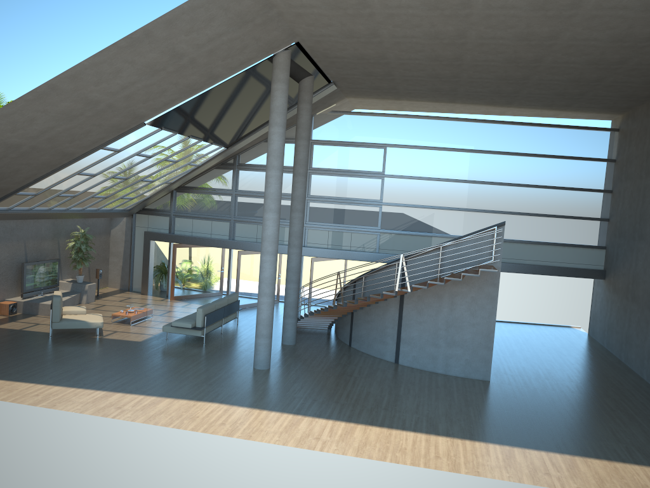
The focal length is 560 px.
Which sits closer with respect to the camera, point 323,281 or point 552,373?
point 552,373

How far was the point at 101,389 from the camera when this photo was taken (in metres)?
10.5

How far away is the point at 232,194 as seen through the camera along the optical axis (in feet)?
62.5

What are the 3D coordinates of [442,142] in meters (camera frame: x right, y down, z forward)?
(3.74, -3.21, 17.86)

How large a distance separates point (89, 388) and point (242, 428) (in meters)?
3.33

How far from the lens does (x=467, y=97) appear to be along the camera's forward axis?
16480mm

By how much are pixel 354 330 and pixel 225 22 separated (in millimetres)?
8343

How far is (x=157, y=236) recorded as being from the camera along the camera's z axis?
19874mm

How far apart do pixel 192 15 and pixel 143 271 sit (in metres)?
12.8

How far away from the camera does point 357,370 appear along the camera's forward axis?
1291cm

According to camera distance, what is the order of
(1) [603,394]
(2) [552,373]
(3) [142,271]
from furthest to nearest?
(3) [142,271]
(2) [552,373]
(1) [603,394]

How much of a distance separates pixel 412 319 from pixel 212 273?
31.8 feet

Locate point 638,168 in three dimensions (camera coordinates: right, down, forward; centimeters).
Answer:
(868, -210, 1556)

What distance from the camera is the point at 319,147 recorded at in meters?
18.3

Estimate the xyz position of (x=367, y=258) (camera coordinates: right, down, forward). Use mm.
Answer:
(1349, 477, 17990)

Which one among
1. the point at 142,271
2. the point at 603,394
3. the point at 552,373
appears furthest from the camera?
the point at 142,271

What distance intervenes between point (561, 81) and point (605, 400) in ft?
24.6

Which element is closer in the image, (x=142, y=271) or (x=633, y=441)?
(x=633, y=441)

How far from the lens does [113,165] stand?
1444cm

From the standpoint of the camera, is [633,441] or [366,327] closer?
[633,441]

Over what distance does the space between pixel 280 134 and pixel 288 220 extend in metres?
6.77

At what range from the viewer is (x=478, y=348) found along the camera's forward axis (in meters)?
12.8

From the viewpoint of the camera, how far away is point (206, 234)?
64.0ft
